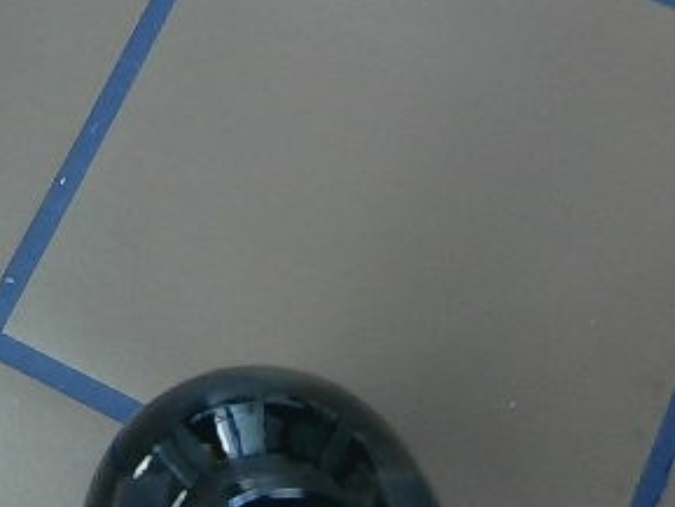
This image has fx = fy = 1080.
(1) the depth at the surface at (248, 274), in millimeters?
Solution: It's 413 mm away.
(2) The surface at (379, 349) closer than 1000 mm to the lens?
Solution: Yes
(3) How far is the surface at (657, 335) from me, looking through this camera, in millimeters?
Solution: It's 422 mm away.
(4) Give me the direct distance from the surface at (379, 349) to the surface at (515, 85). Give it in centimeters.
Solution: Close to 11.7 cm.
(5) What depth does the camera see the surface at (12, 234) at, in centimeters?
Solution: Roughly 40.7 cm.
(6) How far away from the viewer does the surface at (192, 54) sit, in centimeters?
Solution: 42.6 cm from the camera.
